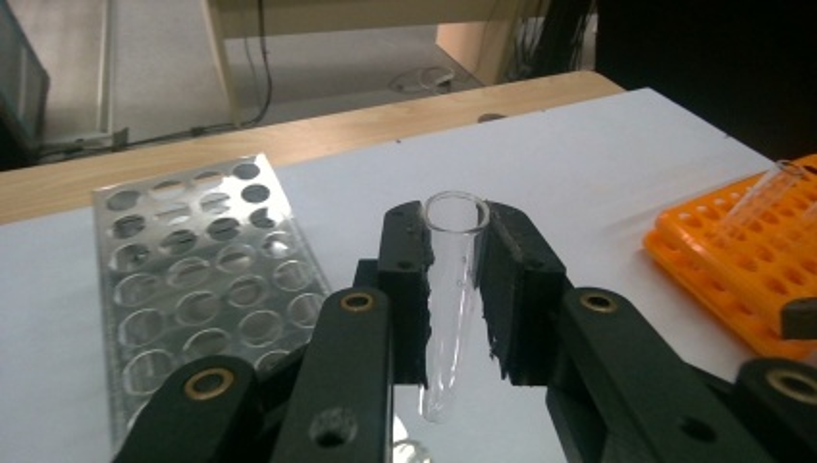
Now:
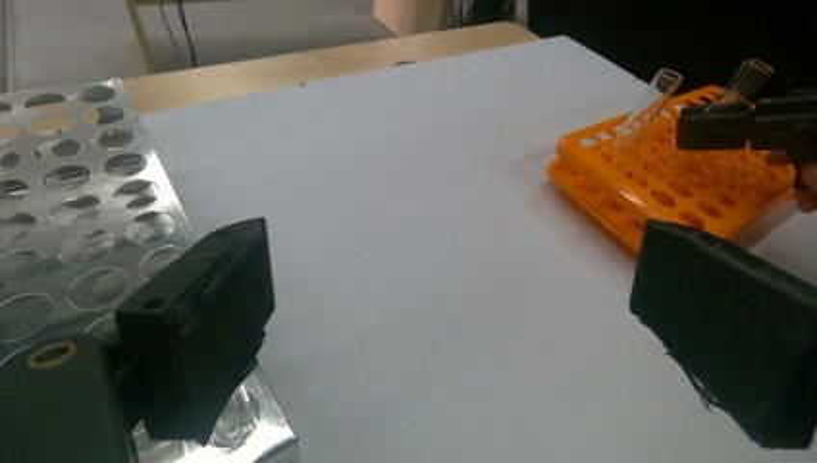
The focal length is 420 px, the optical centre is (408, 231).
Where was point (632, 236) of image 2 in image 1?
[737, 319]
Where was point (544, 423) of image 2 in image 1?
out of view
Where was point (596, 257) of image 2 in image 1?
[696, 337]
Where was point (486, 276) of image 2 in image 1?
hidden
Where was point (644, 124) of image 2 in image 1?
[754, 205]
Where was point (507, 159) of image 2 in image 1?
[599, 224]
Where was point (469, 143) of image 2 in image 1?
[560, 207]
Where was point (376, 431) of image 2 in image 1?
out of view
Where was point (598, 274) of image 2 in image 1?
[699, 356]
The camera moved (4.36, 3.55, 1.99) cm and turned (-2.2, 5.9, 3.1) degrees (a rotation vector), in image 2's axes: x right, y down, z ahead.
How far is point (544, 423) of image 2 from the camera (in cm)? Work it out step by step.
Match in image 1: out of view, so can't triangulate
Depth: about 22.0 cm
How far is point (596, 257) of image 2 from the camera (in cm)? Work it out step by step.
Match in image 1: (696, 337)
Lens distortion: small
Corrected for the turn = (696, 337) rotated by (2.2, -5.9, -3.1) degrees = (639, 301)
Parallax in y = 301 - 257 = 44 px
Pixels from centre = 301 - 231 = 70 px
Depth = (focal length * move down - pixels from centre * move ahead) / parallax = (420 * 3.55 - 70 * 1.99) / 44 = (1491 - 139.3) / 44 = 1351.7 / 44 = 30.7 cm
